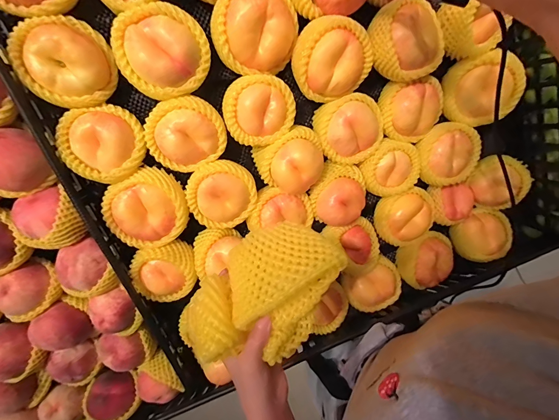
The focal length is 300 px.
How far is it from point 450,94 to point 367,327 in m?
0.406

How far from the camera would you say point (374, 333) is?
1.630 feet

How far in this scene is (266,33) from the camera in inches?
15.14

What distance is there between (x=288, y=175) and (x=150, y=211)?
0.666ft

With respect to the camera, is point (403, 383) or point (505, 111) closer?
point (403, 383)

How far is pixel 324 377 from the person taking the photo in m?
0.524

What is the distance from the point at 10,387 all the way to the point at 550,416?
2.233ft

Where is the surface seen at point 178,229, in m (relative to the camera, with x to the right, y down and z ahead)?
(-0.148, 0.028, 0.443)

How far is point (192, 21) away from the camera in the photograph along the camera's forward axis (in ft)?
1.209

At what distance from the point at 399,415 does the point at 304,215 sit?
313 millimetres

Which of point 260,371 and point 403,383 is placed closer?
point 403,383

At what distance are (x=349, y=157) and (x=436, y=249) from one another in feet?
0.778

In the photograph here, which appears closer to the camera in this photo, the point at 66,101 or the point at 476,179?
the point at 66,101

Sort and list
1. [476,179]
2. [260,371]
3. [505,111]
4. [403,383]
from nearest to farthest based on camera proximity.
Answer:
[403,383], [260,371], [505,111], [476,179]

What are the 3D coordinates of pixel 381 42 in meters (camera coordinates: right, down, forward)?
(0.138, -0.226, 0.410)

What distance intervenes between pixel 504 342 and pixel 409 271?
0.366 m

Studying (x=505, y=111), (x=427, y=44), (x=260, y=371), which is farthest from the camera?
(x=505, y=111)

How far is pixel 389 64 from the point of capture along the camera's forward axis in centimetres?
42.2

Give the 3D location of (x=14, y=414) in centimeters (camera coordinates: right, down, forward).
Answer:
(-43.7, 33.6, 50.0)

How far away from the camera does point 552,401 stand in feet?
0.535

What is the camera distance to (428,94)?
1.520ft

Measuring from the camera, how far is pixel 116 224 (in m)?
0.430

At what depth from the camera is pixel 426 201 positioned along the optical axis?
536mm
